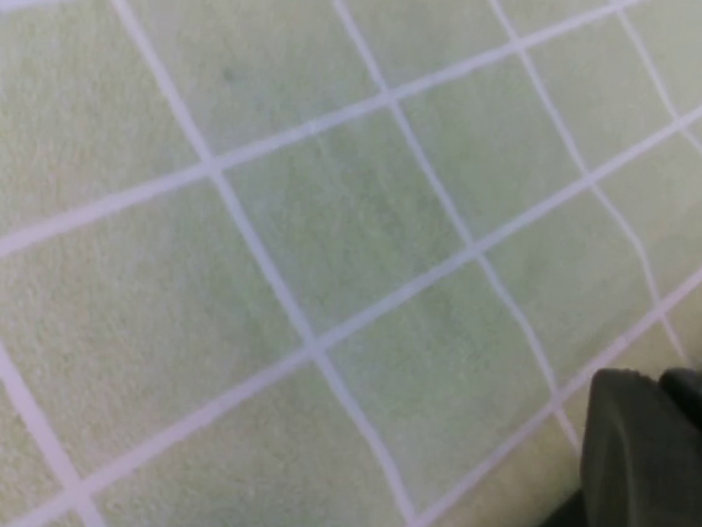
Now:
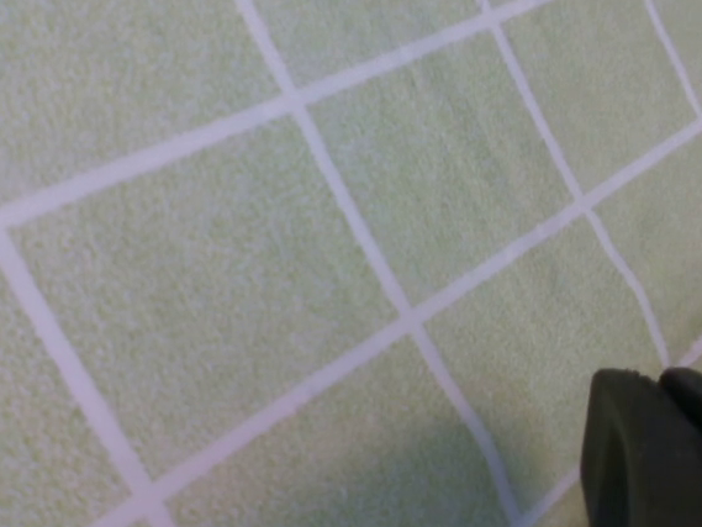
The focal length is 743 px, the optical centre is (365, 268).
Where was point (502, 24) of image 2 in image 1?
[399, 101]
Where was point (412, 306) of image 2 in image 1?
[316, 336]
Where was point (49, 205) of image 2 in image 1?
[0, 253]
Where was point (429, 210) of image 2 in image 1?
[332, 255]
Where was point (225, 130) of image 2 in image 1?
[151, 191]
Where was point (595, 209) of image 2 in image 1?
[485, 254]
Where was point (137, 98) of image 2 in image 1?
[76, 167]
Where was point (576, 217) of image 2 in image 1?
[468, 261]
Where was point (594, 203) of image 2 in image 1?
[484, 249]
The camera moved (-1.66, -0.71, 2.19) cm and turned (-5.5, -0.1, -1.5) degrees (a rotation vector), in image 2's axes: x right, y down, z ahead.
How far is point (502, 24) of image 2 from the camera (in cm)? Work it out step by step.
Same point in image 1: (399, 101)
Lens distortion: small
Without the rotation = (399, 101) rotated by (5.5, 0.1, 1.5) degrees = (407, 25)
Disparity in x = 407 - 502 = -95 px
Pixels from centre = 407 - 365 = 42 px
Depth = (focal length * move right - pixels from centre * move ahead) / disparity = (743 * (-1.66) - 42 * 2.19) / (-95) = (-1233.38 - 91.98) / (-95) = -1325.36 / (-95) = 14.0 cm
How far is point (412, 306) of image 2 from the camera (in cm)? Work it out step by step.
Same point in image 1: (316, 336)
Lens distortion: small
Without the rotation = (316, 336) rotated by (5.5, 0.1, 1.5) degrees = (317, 263)
Disparity in x = 317 - 412 = -95 px
Pixels from centre = 317 - 365 = -48 px
Depth = (focal length * move right - pixels from centre * move ahead) / disparity = (743 * (-1.66) - (-48) * 2.19) / (-95) = (-1233.38 - (-105.12)) / (-95) = -1128.26 / (-95) = 11.9 cm
